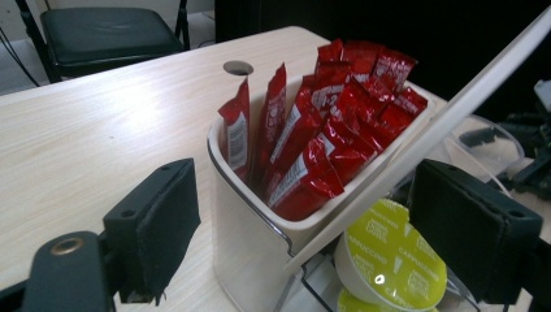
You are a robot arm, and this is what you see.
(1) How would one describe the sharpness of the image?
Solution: The image is somewhat soft and grainy, although the main objects remain recognisable.
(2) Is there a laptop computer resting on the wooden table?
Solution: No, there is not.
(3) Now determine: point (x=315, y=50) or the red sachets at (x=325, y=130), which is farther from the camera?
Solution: Point (x=315, y=50).
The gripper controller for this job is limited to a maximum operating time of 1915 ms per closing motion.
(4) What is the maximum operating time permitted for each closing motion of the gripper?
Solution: The maximum permitted operating time is 1915 ms per closing motion.
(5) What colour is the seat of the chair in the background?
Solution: Black
